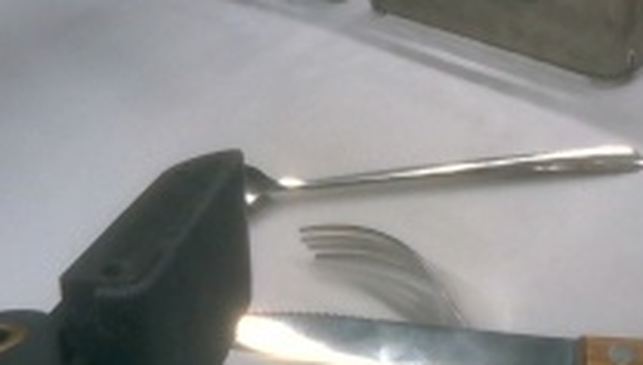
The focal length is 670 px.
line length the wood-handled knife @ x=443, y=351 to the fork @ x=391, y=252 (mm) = 56
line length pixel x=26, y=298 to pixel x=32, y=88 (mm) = 162
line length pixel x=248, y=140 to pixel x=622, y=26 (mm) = 158
